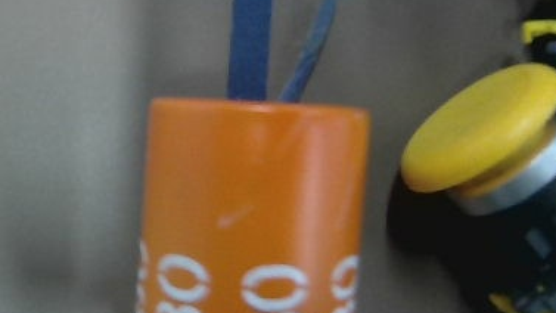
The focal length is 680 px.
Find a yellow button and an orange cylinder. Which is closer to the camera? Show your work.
Yellow button: at (490, 123), depth ≈ 13.8 cm
Orange cylinder: at (254, 185), depth ≈ 11.2 cm
Comparison: 11.2 < 13.8
Closer to the camera: orange cylinder
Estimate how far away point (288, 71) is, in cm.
17.1
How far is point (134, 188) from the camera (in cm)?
17.3
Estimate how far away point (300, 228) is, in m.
0.114
